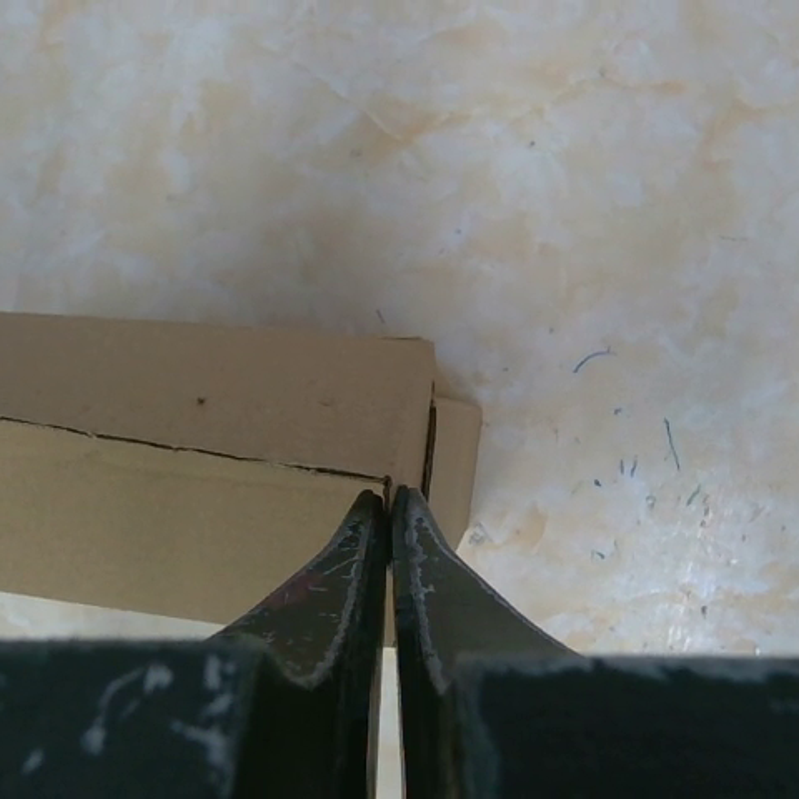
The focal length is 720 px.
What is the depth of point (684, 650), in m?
0.337
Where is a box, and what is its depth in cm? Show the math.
Location: (99, 461)
Edges: (77, 601), (94, 321)
Apparent span = √((94 − 77)² + (601 − 321)²) = 281 px
Actual span ≈ 7.6 cm
Depth = focal length × actual span / apparent span = 720 × 7.6 / 281 = 19.5 cm
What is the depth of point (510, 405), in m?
0.350
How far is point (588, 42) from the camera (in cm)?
34.4
